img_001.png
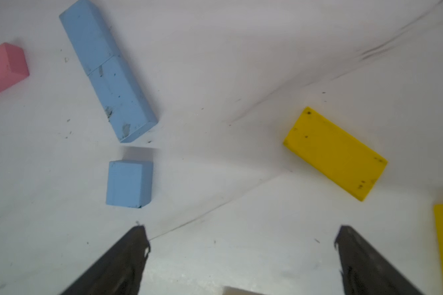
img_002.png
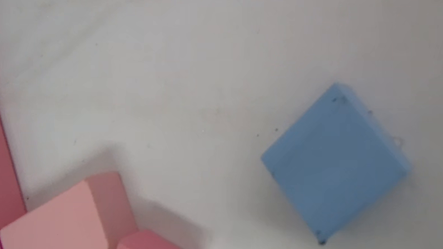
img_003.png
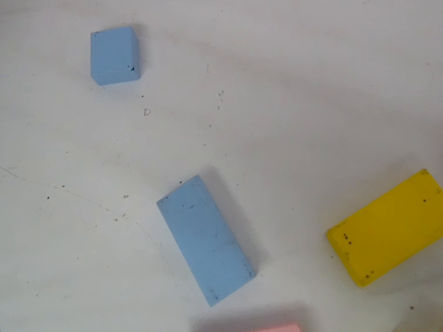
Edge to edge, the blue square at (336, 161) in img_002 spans 32 mm.
